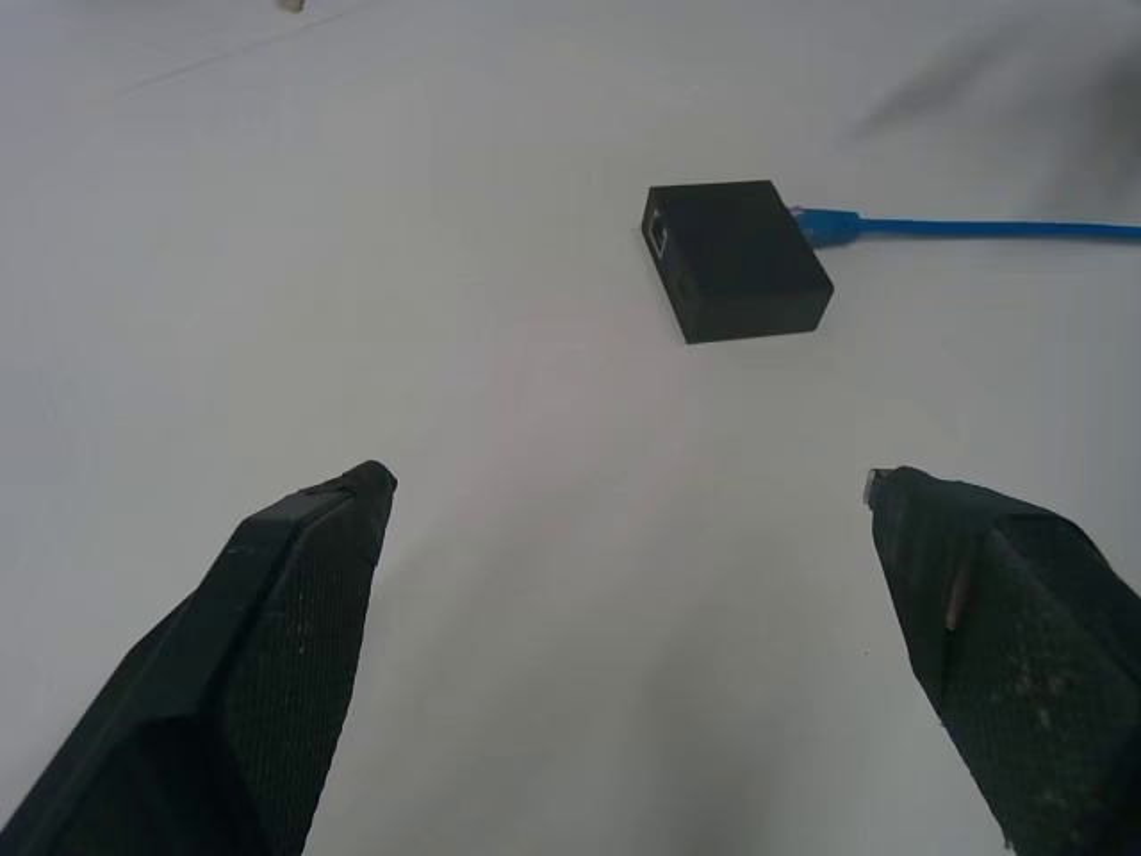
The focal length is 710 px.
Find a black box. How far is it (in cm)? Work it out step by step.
Location: (742, 275)
Edge pixels: (656, 267), (811, 251)
Size in pixels = sqrt((811 - 656)^2 + (267 - 251)^2) = 156 px
Real size: about 4.8 cm
Depth = focal length * real size / size in pixels = 710 * 4.8 / 156 = 21.8 cm
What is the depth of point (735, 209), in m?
0.229
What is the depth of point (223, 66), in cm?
29.8
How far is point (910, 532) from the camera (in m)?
0.088
